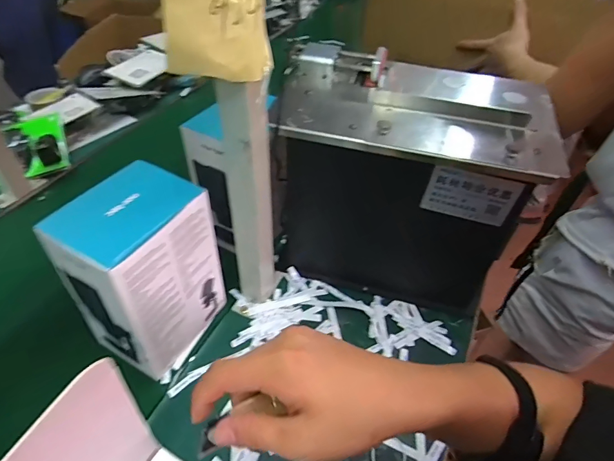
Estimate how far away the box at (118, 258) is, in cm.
54.1
